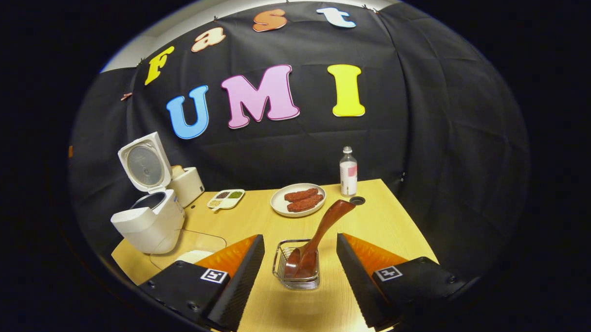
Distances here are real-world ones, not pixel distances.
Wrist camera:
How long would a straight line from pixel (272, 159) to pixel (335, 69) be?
Just about 585 millimetres.

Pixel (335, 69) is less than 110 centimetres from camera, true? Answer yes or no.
yes

